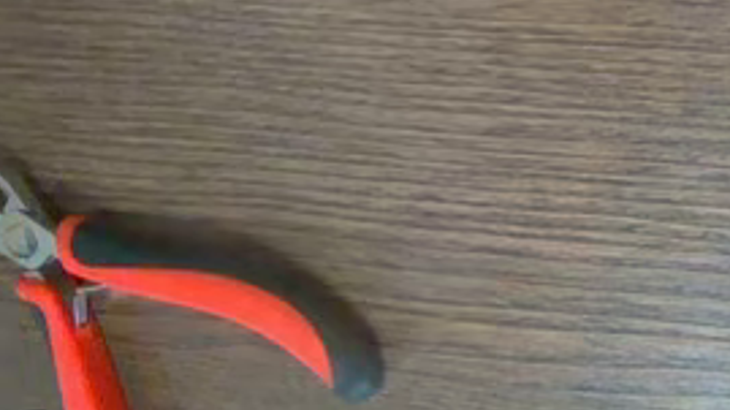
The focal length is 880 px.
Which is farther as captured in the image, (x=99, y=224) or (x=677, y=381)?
(x=99, y=224)

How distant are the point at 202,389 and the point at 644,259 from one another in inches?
4.46

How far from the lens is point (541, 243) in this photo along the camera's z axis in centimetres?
19.4

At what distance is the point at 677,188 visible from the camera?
7.15 inches

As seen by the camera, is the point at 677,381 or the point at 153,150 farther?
the point at 153,150

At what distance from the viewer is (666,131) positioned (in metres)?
0.179

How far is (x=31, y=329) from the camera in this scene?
240mm

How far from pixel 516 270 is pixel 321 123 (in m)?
0.055

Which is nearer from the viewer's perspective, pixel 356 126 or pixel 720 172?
pixel 720 172

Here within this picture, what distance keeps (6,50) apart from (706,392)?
0.182 meters

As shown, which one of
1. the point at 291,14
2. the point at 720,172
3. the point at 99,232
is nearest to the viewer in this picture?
the point at 720,172

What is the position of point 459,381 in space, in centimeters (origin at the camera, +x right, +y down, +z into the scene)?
(2.3, 4.1, 20.8)

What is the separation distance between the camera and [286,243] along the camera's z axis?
21.3cm

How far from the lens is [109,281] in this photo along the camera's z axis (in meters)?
0.216

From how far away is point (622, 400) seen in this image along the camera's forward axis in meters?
0.197

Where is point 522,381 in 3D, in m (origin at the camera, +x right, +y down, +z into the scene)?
(0.037, 0.040, 0.203)

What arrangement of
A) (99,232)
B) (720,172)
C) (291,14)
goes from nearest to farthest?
(720,172)
(291,14)
(99,232)

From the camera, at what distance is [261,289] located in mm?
205

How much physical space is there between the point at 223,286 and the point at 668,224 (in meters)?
0.100

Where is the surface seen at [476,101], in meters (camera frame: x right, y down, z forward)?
(0.025, -0.023, 0.191)

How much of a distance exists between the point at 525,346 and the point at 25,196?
125 mm

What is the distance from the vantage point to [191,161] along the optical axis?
0.215 meters

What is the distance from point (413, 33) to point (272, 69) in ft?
0.112
